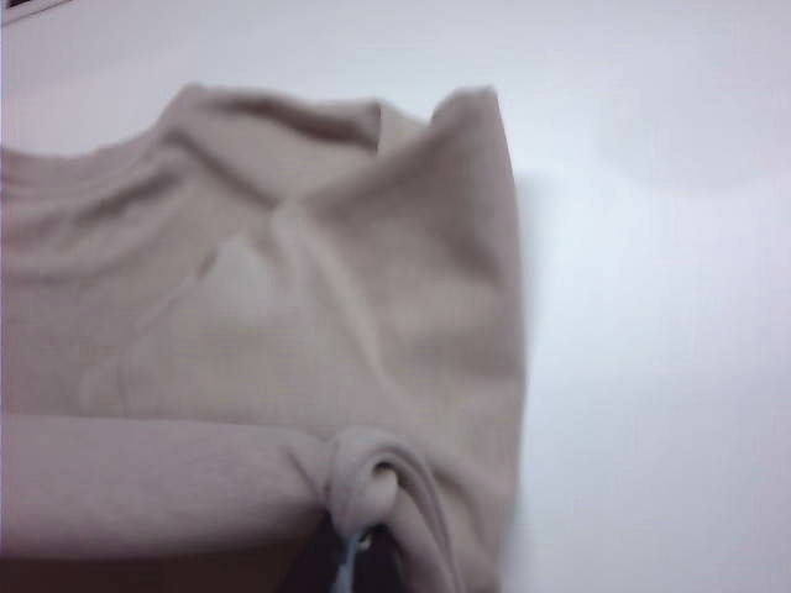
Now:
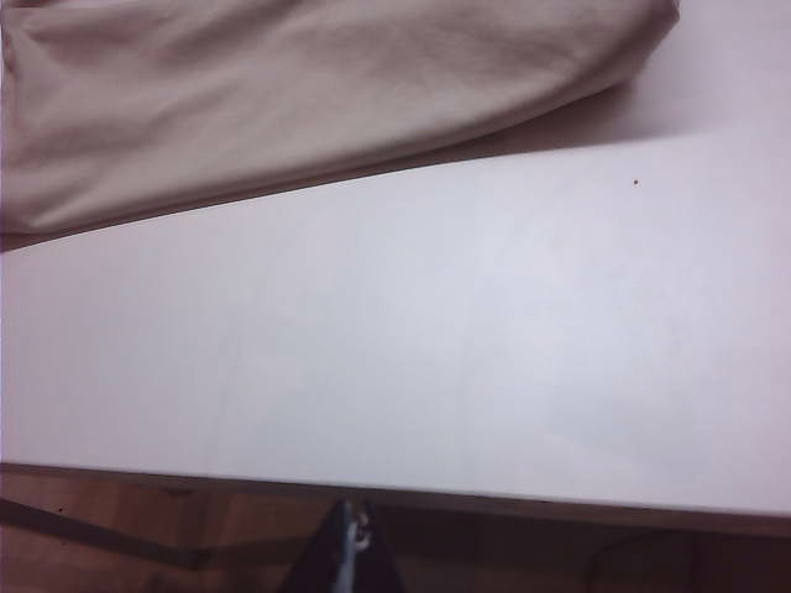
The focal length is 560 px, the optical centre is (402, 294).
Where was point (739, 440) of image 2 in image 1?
out of view
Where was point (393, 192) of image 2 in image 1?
out of view
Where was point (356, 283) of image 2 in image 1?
out of view
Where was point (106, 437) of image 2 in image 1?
out of view
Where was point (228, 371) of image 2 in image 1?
out of view
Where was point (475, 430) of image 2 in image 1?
out of view
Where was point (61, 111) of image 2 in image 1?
out of view
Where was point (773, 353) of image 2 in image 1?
out of view
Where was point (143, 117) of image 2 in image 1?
out of view
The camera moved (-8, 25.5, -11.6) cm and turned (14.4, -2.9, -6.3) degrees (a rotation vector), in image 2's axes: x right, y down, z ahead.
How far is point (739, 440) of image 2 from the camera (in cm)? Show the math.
In image 1: out of view, so can't triangulate
Estimated depth ~ 17.3 cm
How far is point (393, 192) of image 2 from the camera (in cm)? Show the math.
In image 1: out of view, so can't triangulate
Estimated depth ~ 29.3 cm
